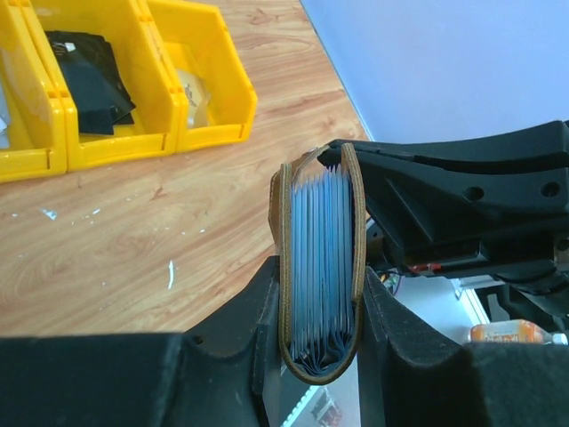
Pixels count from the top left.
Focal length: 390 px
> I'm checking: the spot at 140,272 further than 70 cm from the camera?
Nope.
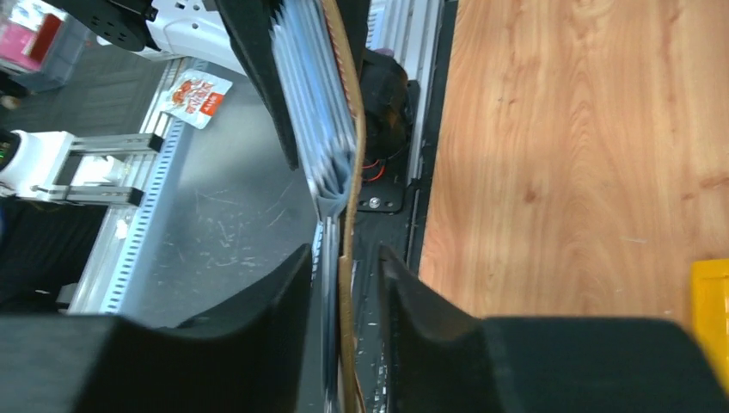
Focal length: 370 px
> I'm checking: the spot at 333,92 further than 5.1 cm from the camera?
Yep.
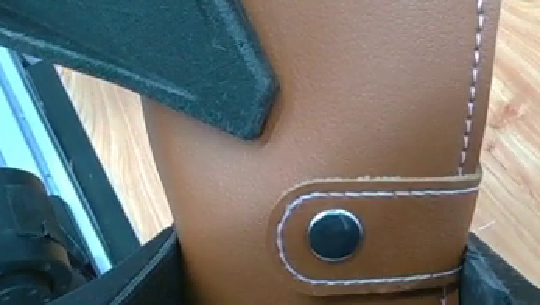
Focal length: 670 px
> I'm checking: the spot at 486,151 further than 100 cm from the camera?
Nope.
